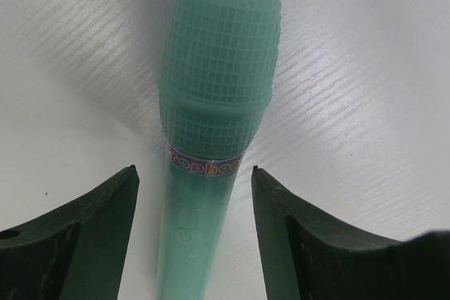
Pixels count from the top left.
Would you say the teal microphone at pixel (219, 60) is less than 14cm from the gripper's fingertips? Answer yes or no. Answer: yes
